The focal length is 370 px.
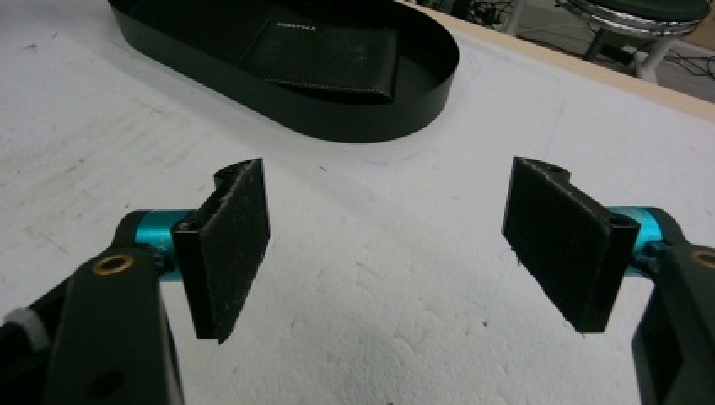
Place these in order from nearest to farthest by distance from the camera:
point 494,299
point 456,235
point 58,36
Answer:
point 494,299 < point 456,235 < point 58,36

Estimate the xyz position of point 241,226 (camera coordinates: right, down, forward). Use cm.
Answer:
(-2.9, 0.6, 9.4)

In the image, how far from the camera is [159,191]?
0.200 metres

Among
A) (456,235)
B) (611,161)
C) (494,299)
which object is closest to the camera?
(494,299)

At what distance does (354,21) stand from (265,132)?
0.163 m

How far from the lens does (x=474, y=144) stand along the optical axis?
246mm

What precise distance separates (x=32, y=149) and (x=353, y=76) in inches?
7.81

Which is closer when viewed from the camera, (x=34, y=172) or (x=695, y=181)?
(x=34, y=172)

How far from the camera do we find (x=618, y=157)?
0.248 m

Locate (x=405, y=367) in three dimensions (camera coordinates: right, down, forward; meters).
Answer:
(0.020, 0.069, 0.152)

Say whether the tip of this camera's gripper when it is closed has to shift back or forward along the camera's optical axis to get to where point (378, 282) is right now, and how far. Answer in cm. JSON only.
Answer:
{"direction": "forward", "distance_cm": 6.3}

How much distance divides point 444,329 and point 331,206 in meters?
0.086

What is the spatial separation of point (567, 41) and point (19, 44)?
2039 millimetres

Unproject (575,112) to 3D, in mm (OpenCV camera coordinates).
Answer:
(167, -69, 278)

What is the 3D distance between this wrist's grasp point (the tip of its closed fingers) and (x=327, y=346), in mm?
72

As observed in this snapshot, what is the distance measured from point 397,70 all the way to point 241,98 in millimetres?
124

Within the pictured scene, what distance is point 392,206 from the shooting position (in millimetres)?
206

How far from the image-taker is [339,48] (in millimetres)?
278

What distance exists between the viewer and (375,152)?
0.764 feet

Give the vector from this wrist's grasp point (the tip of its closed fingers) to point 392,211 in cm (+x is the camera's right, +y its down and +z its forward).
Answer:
(1.1, -0.1, 9.1)

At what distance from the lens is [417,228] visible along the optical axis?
0.649 ft

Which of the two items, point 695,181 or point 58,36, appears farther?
point 58,36

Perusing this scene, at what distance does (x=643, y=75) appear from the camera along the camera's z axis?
1462mm

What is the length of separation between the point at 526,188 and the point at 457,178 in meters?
0.125

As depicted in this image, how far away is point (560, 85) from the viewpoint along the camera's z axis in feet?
0.987

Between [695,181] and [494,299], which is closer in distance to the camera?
[494,299]

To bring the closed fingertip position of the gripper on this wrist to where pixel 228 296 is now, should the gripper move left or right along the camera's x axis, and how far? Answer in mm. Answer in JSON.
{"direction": "left", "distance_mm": 39}
